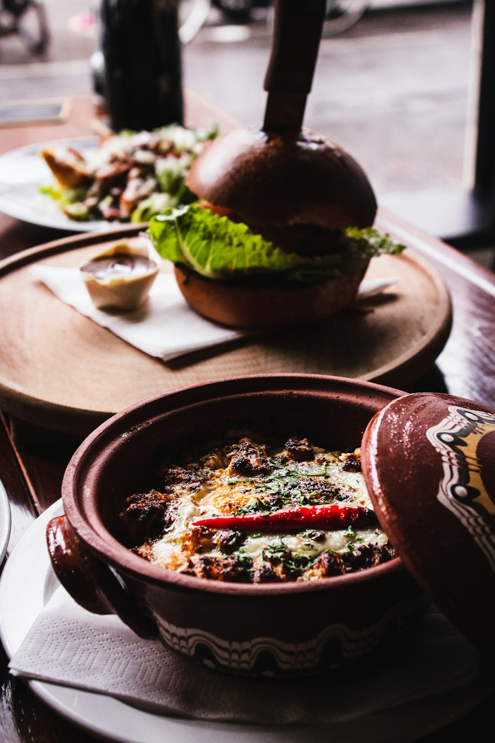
If I'm looking through this camera, how far away is the brown ceramic pot? 413 mm.
If I'm looking through this camera, how far away is the burger? 708 mm.
If I'm looking through this camera, how far away is the white paper napkin at pixel (232, 696)? 438 mm.
If I'm looking through this camera, how far away is the salad greens at pixel (250, 249)? 706 mm.
